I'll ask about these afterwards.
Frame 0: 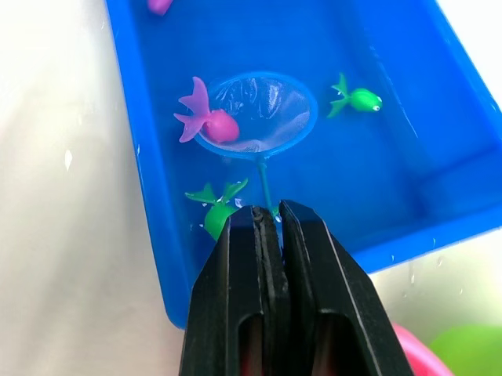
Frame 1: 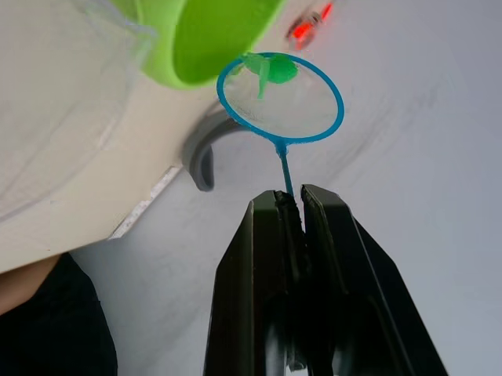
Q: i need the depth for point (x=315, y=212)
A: 7.2 cm
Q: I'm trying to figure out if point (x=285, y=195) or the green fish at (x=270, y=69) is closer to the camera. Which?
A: point (x=285, y=195)
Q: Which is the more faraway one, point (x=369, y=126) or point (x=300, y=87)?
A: point (x=369, y=126)
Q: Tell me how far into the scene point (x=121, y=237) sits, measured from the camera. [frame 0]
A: 20.1 cm
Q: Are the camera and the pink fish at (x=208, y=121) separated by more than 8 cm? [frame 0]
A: yes
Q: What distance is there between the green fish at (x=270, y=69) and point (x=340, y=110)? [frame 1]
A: 4.7 cm
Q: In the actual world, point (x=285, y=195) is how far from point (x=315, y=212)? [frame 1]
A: 1.7 cm
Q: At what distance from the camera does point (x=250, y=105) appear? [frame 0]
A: 19.0 cm
